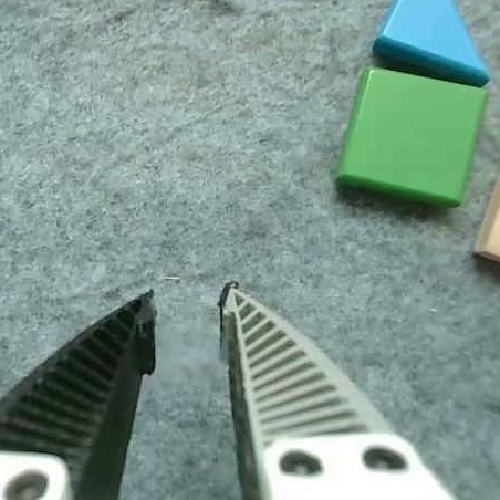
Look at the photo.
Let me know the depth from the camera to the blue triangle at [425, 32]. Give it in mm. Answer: 147
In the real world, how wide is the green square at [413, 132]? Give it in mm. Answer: 34
